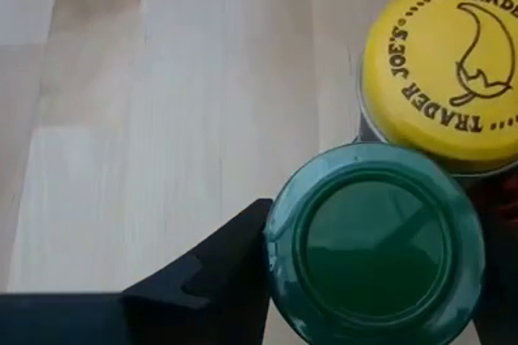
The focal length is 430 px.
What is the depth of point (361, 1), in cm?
22.7
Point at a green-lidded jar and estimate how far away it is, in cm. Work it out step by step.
Pixel: (373, 235)
Endpoints: (270, 266), (483, 244)
Span in the image = sqrt((483 - 270)**2 + (266 - 244)**2) = 214 px
Physical span ~ 4.2 cm
Distance = focal length * physical span / span in the image = 430 * 4.2 / 214 = 8.4 cm
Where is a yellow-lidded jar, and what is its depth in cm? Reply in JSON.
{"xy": [466, 69], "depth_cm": 9.4}
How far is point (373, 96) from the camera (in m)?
0.098
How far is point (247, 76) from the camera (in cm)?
21.4
